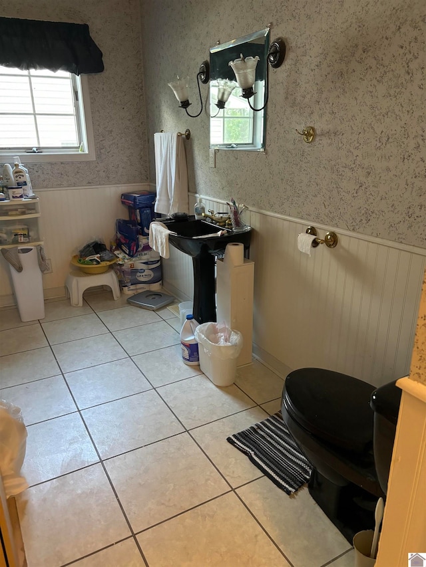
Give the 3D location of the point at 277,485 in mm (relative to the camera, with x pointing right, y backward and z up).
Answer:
(273, -1750, -860)

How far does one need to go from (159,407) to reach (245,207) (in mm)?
1283

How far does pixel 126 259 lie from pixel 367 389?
2.59 meters

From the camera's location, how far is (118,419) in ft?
7.08

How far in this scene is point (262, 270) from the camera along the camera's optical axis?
8.29ft

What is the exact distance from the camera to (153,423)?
2.12m

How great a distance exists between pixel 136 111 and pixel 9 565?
11.2ft

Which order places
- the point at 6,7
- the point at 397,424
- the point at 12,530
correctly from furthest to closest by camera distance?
the point at 6,7
the point at 12,530
the point at 397,424

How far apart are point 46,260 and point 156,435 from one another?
193cm

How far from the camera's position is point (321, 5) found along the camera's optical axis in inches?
70.9

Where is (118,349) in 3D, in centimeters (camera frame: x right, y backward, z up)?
(-66, -287, -46)

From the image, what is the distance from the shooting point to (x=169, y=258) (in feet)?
12.3

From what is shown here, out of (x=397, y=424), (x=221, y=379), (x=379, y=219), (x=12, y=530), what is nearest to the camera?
(x=397, y=424)

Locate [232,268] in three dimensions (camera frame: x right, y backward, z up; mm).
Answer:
(114, -2391, 85)

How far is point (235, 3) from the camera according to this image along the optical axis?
232 cm

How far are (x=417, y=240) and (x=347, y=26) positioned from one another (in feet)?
3.06

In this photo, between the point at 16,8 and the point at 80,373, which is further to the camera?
the point at 16,8

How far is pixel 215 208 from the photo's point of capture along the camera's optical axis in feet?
9.39

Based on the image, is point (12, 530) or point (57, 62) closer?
point (12, 530)

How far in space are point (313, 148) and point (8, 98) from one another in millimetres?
2585

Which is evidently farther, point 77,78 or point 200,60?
point 77,78

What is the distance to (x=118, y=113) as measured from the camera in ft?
11.9

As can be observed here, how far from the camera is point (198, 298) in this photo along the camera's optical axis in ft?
9.02
